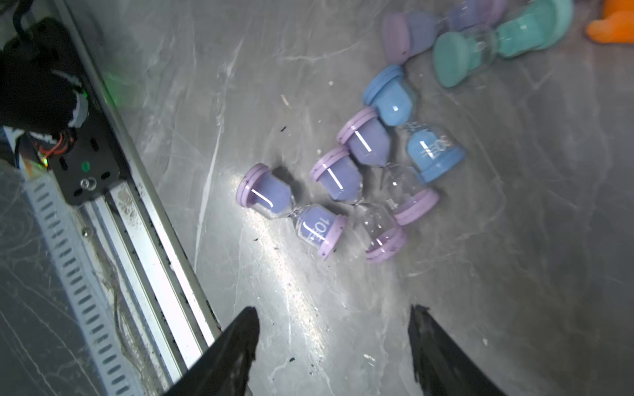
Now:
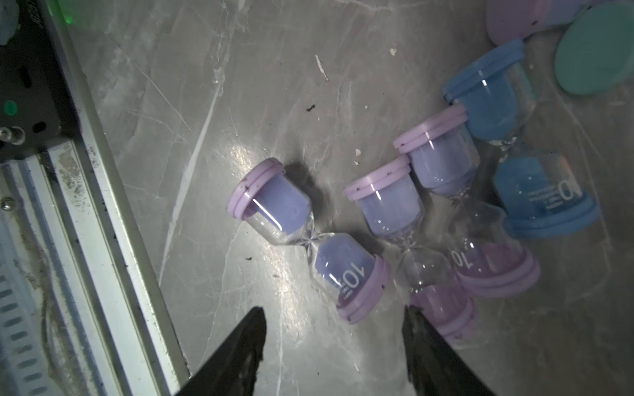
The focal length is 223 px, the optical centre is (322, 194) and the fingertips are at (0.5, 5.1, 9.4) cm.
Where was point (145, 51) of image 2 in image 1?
[169, 114]
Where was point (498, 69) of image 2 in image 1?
[386, 82]
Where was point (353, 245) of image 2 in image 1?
[321, 209]
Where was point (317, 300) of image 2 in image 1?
[308, 260]
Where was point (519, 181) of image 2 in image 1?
[417, 146]
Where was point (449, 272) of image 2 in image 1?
[388, 216]
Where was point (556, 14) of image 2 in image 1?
[419, 44]
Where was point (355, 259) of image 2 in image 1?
[322, 215]
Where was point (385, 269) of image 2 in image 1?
[342, 218]
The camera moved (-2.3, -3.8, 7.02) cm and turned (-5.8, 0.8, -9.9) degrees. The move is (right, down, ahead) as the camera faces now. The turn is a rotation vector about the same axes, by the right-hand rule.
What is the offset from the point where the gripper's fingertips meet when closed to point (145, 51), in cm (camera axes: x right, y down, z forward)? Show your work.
Same point in image 1: (169, 114)
Lens distortion: small
Corrected for the turn = (169, 114) rotated by (5.8, -0.8, 9.9) degrees = (176, 59)
Shift in x = 176 - 145 = 31 px
Pixels from centre = 176 - 322 = -146 px
Depth = (focal length × move right - pixels from centre × move ahead) / shift = (223 × (-2.3) - (-146) × 7.02) / 31 = (-512.9 - (-1024.92)) / 31 = 512.02 / 31 = 16.5 cm
Right of the camera ≈ -13.3 cm
Down from the camera ≈ -9.9 cm
From the fingertips = (right, down, depth) - fingertips = (-13.3, -9.9, 16.5) - (0.5, 5.1, 9.4) = (-13.8, -15.0, 7.1) cm
If I closed now, would that point be between the fingertips? no
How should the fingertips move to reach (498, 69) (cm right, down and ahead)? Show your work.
Same point in image 1: (386, 82)
Lens distortion: small
Corrected for the turn = (386, 82) rotated by (5.8, -0.8, 9.9) degrees = (407, 66)
Shift in x = 407 - 498 = -91 px
Pixels from centre = 407 - 322 = 85 px
Depth = (focal length × move right - pixels from centre × move ahead) / shift = (223 × (-2.3) - 85 × 7.02) / (-91) = (-512.9 - 596.7) / (-91) = -1109.6 / (-91) = 12.2 cm
Right of the camera ≈ 9.6 cm
Down from the camera ≈ -6.4 cm
From the fingertips = (right, down, depth) - fingertips = (9.6, -6.4, 12.2) - (0.5, 5.1, 9.4) = (9.1, -11.5, 2.8) cm
If I closed now, would that point be between the fingertips? no
